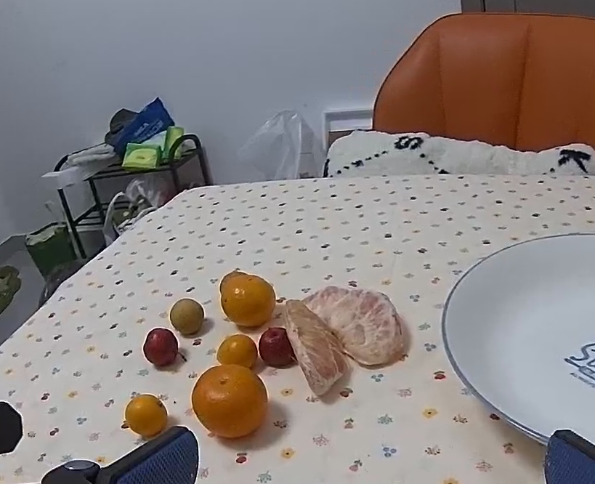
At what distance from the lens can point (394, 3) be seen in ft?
5.365

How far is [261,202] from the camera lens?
2.016ft

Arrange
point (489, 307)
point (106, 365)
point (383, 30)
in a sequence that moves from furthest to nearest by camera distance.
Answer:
point (383, 30), point (106, 365), point (489, 307)

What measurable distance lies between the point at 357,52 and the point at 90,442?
1.666 m

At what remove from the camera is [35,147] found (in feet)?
7.865

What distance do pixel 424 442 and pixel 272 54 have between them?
177.0 cm

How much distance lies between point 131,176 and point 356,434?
189.6 cm

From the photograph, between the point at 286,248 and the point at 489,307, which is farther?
the point at 286,248

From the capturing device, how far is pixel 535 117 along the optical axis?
81.7cm

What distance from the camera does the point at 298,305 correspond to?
1.150 feet

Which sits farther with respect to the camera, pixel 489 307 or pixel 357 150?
pixel 357 150

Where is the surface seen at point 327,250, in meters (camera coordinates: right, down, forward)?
(0.026, 0.007, 0.477)

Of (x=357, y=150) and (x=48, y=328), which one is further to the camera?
(x=357, y=150)

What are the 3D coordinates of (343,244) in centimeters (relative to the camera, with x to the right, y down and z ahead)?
(4.1, 0.2, 48.4)

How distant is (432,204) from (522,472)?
1.105 ft

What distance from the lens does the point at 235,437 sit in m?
0.284

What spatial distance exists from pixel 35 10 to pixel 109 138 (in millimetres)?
738

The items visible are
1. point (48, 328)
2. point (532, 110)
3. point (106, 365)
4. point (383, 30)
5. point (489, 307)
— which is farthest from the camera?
point (383, 30)

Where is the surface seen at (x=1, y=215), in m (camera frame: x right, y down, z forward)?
(-1.629, -0.184, 2.667)

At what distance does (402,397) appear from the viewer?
29.7cm

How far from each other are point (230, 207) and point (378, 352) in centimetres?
33.8

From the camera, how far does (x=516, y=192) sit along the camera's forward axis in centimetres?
52.4

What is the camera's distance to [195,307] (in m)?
0.397
